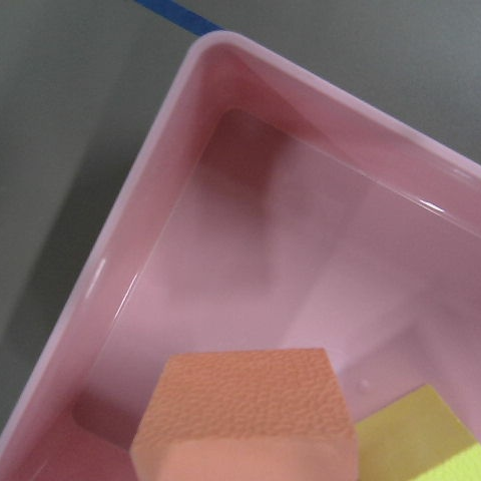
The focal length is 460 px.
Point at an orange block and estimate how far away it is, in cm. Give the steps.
Location: (250, 415)
Opposite edges: (144, 414), (348, 414)
Size in the image = 348 − 144 = 204 px
True size ≈ 4.7 cm
Distance from the camera = focal length × true size ÷ size in the image = 460 × 4.7 ÷ 204 = 10.6 cm
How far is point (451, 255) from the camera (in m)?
0.279
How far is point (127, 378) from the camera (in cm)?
30.3
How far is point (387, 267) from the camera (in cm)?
28.3
